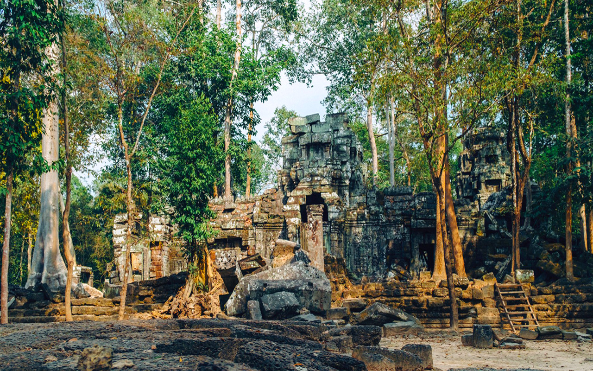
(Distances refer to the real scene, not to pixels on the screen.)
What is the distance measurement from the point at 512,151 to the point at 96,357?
41.6ft

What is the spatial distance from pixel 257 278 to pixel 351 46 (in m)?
22.8

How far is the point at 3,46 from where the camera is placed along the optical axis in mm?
9477

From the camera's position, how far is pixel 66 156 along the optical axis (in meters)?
10.6

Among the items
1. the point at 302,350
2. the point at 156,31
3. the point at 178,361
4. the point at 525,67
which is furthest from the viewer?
the point at 156,31

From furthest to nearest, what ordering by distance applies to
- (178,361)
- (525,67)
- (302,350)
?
(525,67)
(302,350)
(178,361)

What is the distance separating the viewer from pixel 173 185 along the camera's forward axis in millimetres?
12023

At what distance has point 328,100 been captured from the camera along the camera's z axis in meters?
31.6

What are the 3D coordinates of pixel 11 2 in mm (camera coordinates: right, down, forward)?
(-5407, -3474, 9008)

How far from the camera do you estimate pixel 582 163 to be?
41.7 feet

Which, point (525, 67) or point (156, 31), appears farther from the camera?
point (156, 31)

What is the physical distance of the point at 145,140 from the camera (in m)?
23.5

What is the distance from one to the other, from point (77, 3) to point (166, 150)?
26.8 feet

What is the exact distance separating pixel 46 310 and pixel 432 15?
13200 millimetres

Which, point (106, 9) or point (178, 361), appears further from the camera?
point (106, 9)

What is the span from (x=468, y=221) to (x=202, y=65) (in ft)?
47.4

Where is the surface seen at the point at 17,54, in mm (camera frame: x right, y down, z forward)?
(-5439, -2559, 9258)

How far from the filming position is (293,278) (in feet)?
33.3

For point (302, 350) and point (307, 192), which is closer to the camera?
point (302, 350)

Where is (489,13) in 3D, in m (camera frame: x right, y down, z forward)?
(4.93, -4.39, 12.15)

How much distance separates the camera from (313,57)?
3136cm

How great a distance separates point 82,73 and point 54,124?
310 centimetres

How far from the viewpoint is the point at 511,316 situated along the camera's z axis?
1041 cm
